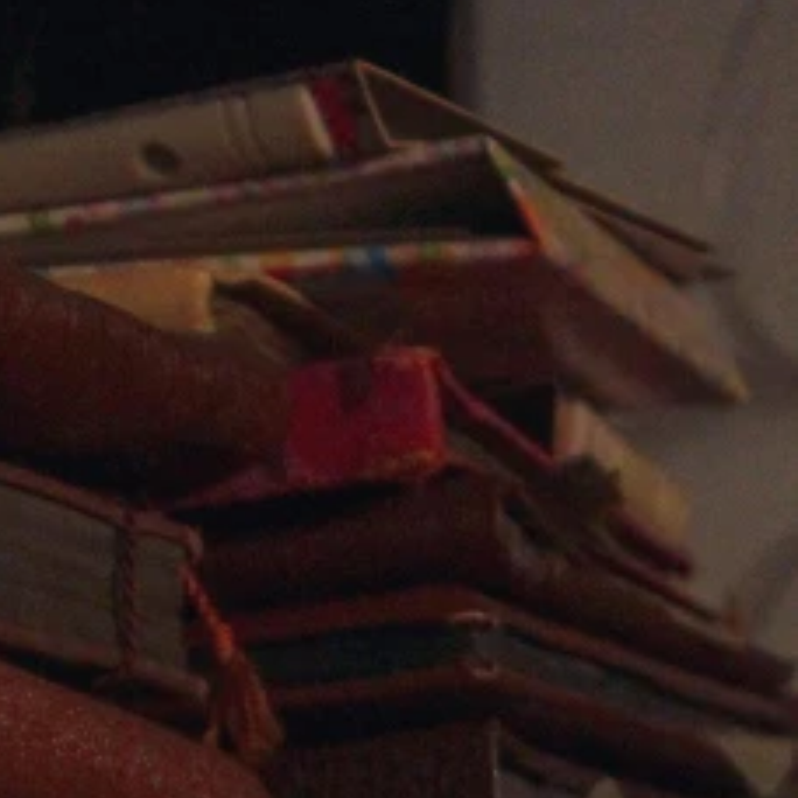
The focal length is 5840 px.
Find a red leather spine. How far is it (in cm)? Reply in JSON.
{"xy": [8, 747], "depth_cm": 170.3}
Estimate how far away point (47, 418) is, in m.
1.778
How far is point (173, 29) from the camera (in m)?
2.614
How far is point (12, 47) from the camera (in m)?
2.619
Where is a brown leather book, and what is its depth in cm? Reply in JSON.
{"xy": [481, 558], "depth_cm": 204.2}
